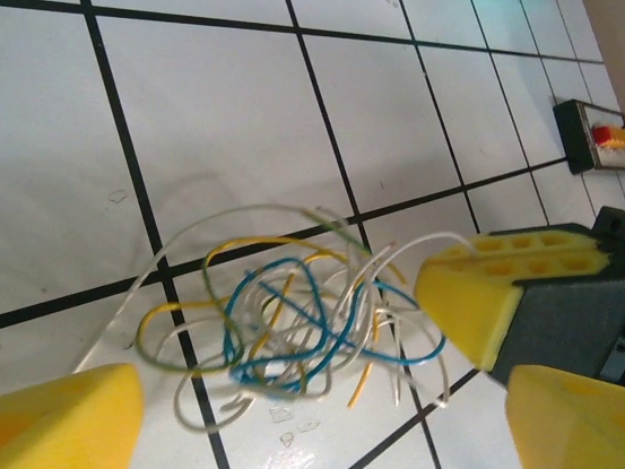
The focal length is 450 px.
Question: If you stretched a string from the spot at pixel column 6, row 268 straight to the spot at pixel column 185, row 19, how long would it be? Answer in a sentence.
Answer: As the crow flies, the spot at pixel column 6, row 268 to the spot at pixel column 185, row 19 is 12 cm.

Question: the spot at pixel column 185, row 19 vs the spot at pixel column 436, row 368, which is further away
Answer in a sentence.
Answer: Measured from the camera, the farther of the spot at pixel column 185, row 19 and the spot at pixel column 436, row 368 is the spot at pixel column 436, row 368.

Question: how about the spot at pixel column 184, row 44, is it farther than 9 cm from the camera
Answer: Yes

